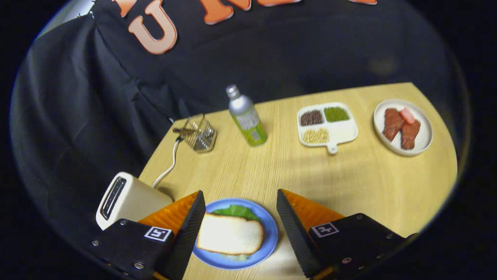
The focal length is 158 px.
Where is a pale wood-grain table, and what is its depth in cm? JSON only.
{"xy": [360, 181], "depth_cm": 23.2}
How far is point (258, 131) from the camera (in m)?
0.40
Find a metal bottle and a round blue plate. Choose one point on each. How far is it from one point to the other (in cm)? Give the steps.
Metal bottle: at (246, 117), depth ≈ 36.6 cm
Round blue plate: at (271, 229), depth ≈ 22.9 cm
Difference across the image ≈ 24.2 cm
Depth difference = 36.6 - 22.9 = 13.7 cm
Total distance = √(difference across the image² + depth difference²) = √(24.2² + 13.7²) = 27.8 cm
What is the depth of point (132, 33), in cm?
54.6
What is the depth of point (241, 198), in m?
0.33
